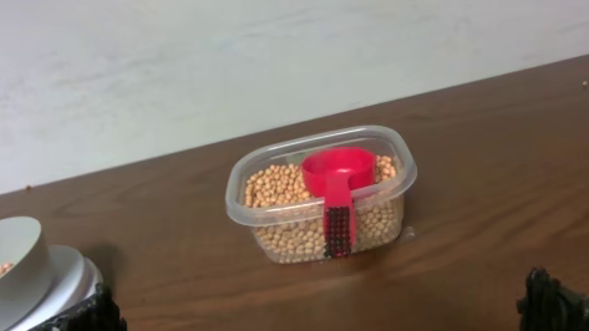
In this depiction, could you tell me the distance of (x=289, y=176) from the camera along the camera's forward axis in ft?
1.238

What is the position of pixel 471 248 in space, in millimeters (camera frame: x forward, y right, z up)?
(320, 144, -68)

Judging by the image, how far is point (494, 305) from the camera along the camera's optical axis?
0.269m

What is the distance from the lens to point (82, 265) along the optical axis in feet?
1.204

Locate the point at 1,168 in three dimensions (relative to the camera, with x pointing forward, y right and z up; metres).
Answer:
(0.631, -0.445, -0.005)

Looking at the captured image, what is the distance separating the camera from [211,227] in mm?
438

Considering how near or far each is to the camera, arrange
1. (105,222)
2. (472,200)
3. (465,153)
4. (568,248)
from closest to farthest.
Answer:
1. (568,248)
2. (472,200)
3. (465,153)
4. (105,222)

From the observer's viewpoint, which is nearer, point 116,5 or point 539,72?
point 116,5

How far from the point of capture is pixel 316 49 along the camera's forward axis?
1.871ft

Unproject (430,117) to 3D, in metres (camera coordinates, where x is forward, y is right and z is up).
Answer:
(0.535, 0.182, 0.064)

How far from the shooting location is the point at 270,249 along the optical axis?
34.4 cm

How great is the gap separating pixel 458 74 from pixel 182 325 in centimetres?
50.9

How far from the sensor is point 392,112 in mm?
577

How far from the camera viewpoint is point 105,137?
0.616m

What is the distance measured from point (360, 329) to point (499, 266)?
11.7 centimetres

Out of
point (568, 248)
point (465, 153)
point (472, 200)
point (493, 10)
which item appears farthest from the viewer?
point (493, 10)

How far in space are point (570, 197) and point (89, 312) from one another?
1.262 ft

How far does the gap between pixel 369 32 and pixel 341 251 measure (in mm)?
395

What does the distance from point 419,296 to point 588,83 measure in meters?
0.421

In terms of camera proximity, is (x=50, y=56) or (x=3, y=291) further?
(x=50, y=56)

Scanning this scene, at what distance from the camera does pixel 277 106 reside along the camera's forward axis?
23.92 inches

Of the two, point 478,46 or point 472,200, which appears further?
point 478,46

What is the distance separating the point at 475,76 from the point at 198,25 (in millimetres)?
406
